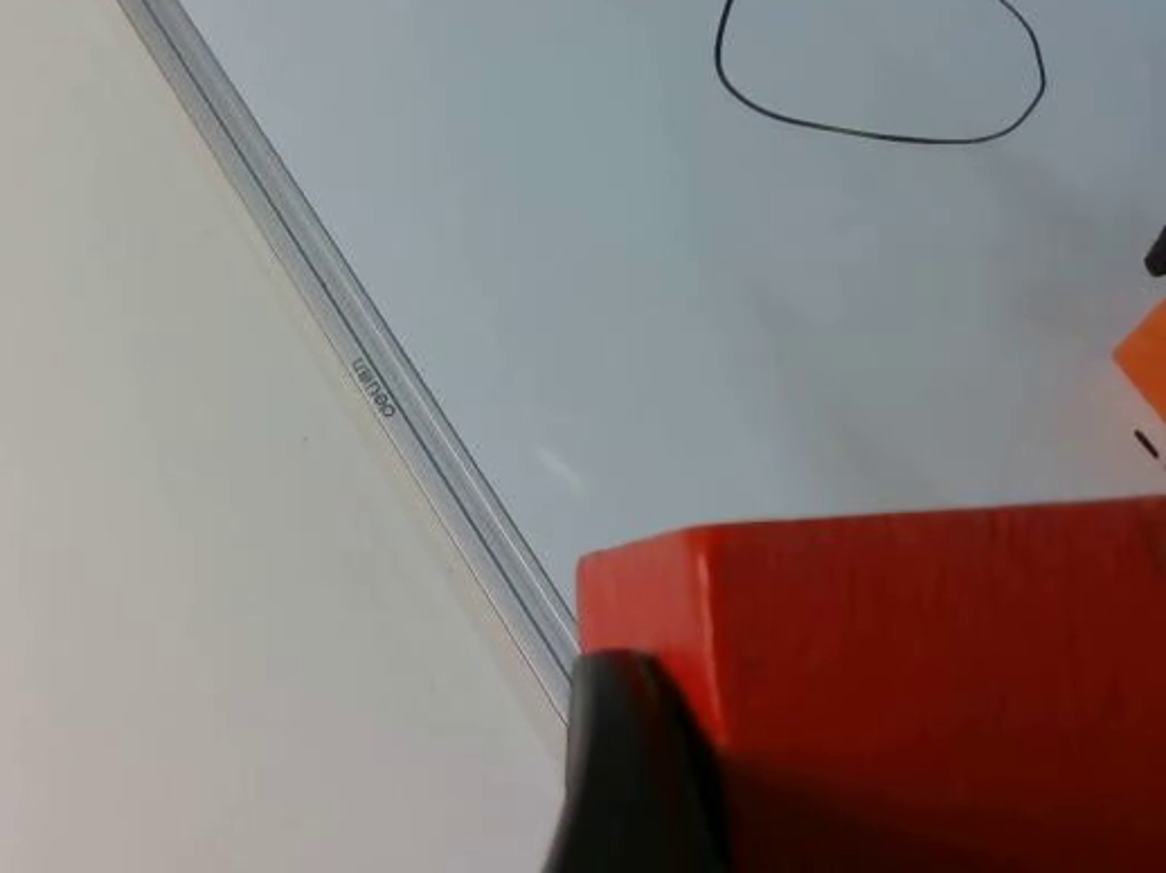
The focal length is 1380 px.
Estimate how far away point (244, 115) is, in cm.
46.5
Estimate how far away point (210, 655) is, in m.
0.388
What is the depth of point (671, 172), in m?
0.449
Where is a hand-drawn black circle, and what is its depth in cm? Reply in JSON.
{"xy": [883, 30], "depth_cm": 47.1}
